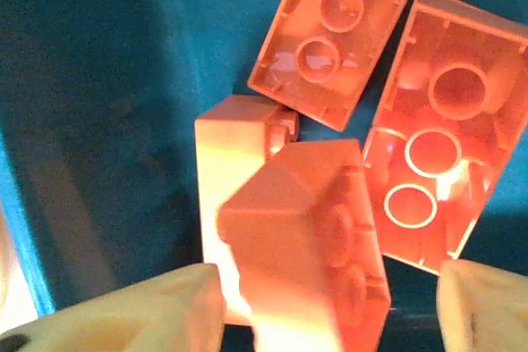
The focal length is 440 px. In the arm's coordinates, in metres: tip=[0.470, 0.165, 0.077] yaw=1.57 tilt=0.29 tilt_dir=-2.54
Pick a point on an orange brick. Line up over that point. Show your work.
Orange brick: at (313, 261)
Where the gripper would land: (331, 282)
Gap right in the picture ≈ 0.000 m
Gap up in the picture ≈ 0.015 m
Picture right, in the arm's axes = (cos(yaw), sin(yaw)) = (cos(1.57), sin(1.57)) = (0.001, 1.000)
Picture up, in the arm's axes = (-sin(yaw), cos(yaw)) = (-1.000, 0.001)
Move = gap right × picture right + gap up × picture up = 0.000 × (0.001, 1.000) + 0.015 × (-1.000, 0.001) = (-0.015, 0.000) m
New position = tip + move = (0.470, 0.165) + (-0.015, 0.000) = (0.455, 0.165) m
Length of the move = √((-0.015)² + 0.000²) = 0.015 m
Lined up already (within 0.02 m)? 0.015 < 0.02, so yes
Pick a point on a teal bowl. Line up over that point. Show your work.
Teal bowl: at (96, 13)
Where the gripper would land: (331, 282)
Gap right in the picture ≈ -0.067 m
Gap up in the picture ≈ 0.058 m
Picture right, in the arm's axes = (cos(yaw), sin(yaw)) = (cos(1.57), sin(1.57)) = (0.001, 1.000)
Picture up, in the arm's axes = (-sin(yaw), cos(yaw)) = (-1.000, 0.001)
Move = gap right × picture right + gap up × picture up = -0.067 × (0.001, 1.000) + 0.058 × (-1.000, 0.001) = (-0.058, -0.067) m
New position = tip + move = (0.470, 0.165) + (-0.058, -0.067) = (0.412, 0.098) m
Length of the move = √((-0.058)² + (-0.067)²) = 0.089 m
Lined up already (within 0.02 m)? 0.089 ≥ 0.02, so no
